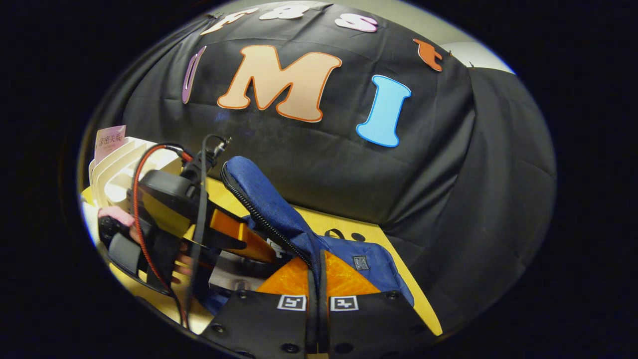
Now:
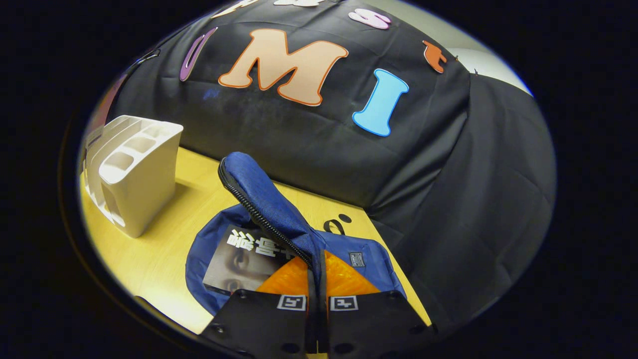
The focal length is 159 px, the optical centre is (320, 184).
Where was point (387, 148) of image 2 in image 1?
[397, 159]
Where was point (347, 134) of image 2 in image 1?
[353, 149]
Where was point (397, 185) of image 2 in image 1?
[412, 198]
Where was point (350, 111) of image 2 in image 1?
[353, 124]
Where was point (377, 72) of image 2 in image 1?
[375, 78]
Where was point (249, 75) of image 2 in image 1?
[247, 95]
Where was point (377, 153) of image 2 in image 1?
[387, 166]
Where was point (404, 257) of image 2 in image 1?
[425, 270]
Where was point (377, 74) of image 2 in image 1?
[375, 81]
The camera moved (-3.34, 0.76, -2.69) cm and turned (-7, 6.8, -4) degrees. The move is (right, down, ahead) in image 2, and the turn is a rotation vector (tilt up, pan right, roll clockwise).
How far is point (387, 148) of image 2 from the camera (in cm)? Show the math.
In image 1: (397, 159)
Lens distortion: too large to triangulate
Depth by eye ≈ 58.4 cm
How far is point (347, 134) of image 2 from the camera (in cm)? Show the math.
In image 1: (353, 149)
Lens distortion: too large to triangulate
Depth by eye ≈ 53.9 cm
